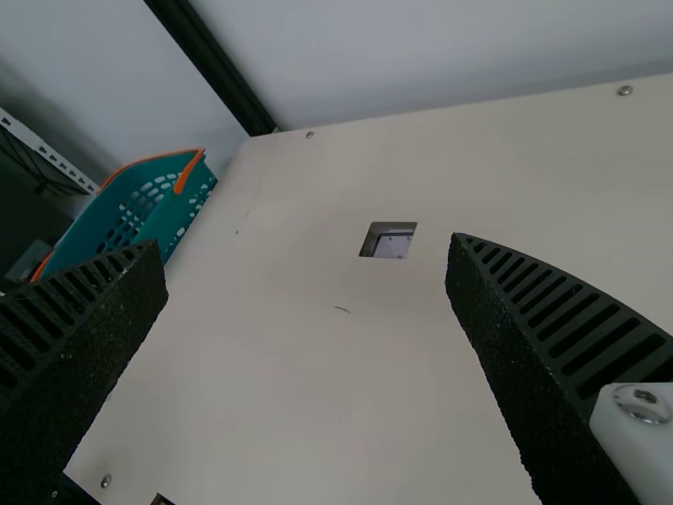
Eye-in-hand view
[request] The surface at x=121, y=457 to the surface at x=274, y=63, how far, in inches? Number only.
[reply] 24.0
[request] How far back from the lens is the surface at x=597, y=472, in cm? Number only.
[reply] 6.1
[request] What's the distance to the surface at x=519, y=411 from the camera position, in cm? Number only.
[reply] 8.3
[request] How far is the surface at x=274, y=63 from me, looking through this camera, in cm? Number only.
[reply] 70.4
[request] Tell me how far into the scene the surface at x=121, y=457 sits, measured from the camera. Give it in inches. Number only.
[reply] 19.8
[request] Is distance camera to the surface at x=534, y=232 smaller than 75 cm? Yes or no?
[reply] yes
